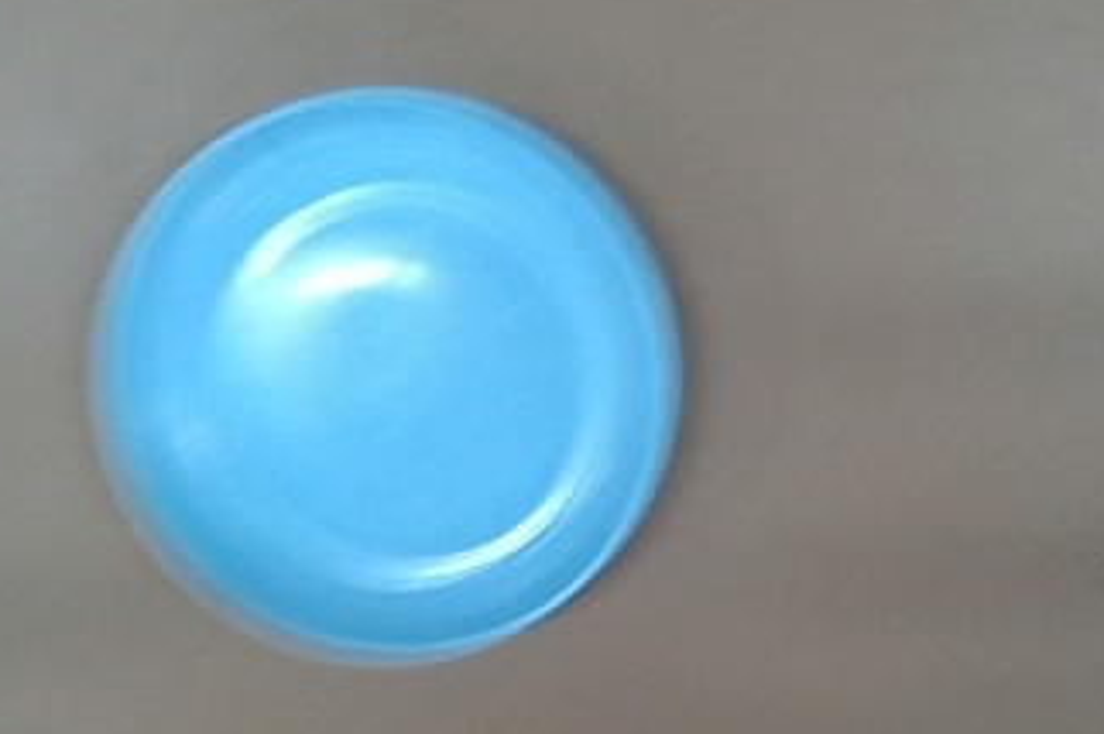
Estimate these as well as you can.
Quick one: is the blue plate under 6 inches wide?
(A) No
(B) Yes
A
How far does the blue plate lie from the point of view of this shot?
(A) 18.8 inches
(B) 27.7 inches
A
